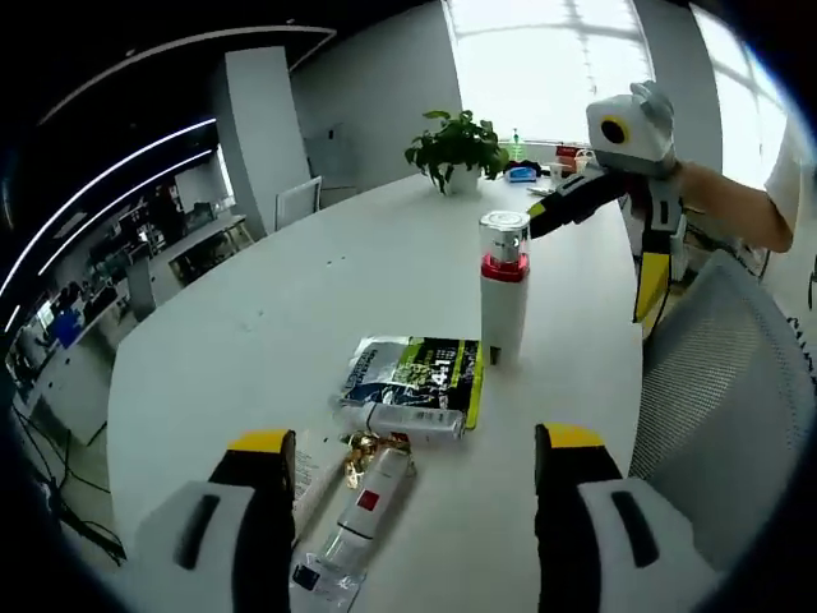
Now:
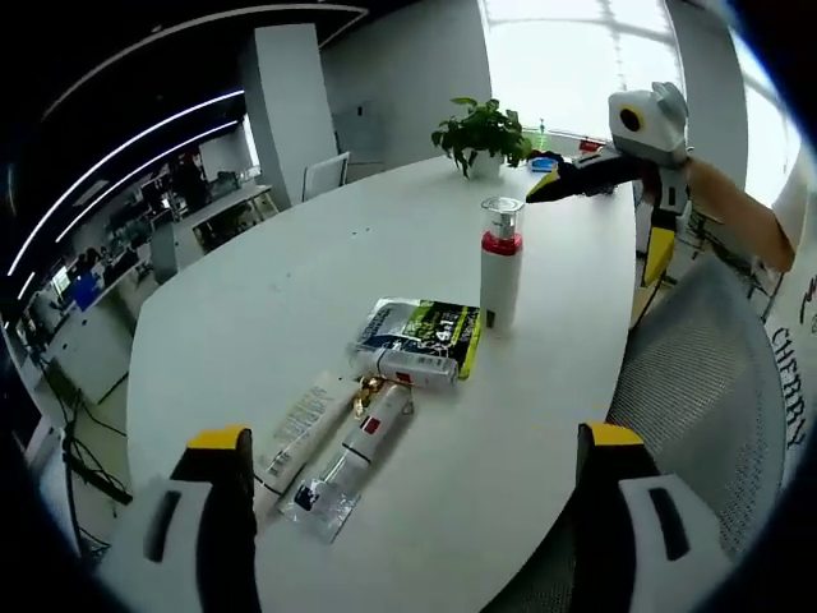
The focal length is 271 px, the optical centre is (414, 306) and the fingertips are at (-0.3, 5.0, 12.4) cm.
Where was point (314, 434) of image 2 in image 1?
[302, 508]
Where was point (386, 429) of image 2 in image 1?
[386, 504]
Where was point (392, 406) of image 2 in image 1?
[390, 476]
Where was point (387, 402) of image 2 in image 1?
[383, 472]
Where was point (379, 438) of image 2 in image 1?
[380, 514]
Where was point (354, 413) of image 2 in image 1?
[346, 480]
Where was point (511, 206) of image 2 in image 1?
[514, 221]
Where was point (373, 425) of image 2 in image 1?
[370, 500]
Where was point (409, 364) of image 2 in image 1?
[405, 421]
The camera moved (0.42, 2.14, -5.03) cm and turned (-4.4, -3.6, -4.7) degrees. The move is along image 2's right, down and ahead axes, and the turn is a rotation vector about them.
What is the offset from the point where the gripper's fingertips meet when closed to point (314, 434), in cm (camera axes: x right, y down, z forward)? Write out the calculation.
Match in image 1: (302, 508)
Lens distortion: too large to triangulate
Estimated depth ≈ 23.2 cm
Right of the camera ≈ -9.9 cm
Down from the camera ≈ 12.6 cm
From the fingertips = (right, down, depth) - fingertips = (-9.9, 12.6, 23.2) - (-0.3, 5.0, 12.4) = (-9.6, 7.6, 10.8) cm
Between the fingers? no
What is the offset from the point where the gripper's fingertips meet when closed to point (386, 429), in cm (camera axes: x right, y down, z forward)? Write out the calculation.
Match in image 1: (386, 504)
Lens distortion: too large to triangulate
Estimated depth ≈ 22.7 cm
Right of the camera ≈ -2.6 cm
Down from the camera ≈ 11.2 cm
From the fingertips = (right, down, depth) - fingertips = (-2.6, 11.2, 22.7) - (-0.3, 5.0, 12.4) = (-2.3, 6.2, 10.3) cm
Between the fingers? no
